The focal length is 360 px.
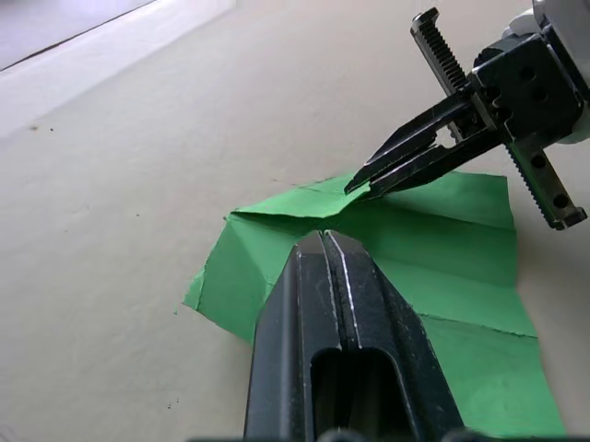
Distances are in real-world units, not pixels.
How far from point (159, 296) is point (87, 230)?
5.2 cm

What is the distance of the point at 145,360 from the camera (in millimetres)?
139

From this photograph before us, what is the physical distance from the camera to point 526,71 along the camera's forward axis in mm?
146

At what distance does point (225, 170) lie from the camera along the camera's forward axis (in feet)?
0.673

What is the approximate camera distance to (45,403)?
126mm

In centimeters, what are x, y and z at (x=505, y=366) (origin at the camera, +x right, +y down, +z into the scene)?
(9.2, 6.5, 15.8)

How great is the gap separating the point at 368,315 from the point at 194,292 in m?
0.107

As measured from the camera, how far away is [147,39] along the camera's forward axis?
0.923 ft

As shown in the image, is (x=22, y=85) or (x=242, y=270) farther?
(x=22, y=85)

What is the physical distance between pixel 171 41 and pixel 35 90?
0.343 feet

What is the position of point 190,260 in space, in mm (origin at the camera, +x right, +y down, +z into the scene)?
(-49, 19, 168)

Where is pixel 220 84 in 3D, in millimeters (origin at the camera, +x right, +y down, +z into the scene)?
(-53, -96, 255)

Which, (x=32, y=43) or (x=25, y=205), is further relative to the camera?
(x=32, y=43)

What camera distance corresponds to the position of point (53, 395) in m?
0.128

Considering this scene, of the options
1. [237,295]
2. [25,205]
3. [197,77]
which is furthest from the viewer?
[197,77]

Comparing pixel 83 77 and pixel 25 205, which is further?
pixel 83 77

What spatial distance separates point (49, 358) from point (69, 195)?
8.3 centimetres

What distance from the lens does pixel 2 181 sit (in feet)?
0.597

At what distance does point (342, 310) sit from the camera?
6.3 cm

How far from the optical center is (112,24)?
0.946 feet

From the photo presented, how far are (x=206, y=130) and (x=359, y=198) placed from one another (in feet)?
0.345

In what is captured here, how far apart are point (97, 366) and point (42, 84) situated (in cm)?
19.5

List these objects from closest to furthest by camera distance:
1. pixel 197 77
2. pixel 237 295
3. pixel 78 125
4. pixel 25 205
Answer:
pixel 237 295, pixel 25 205, pixel 78 125, pixel 197 77
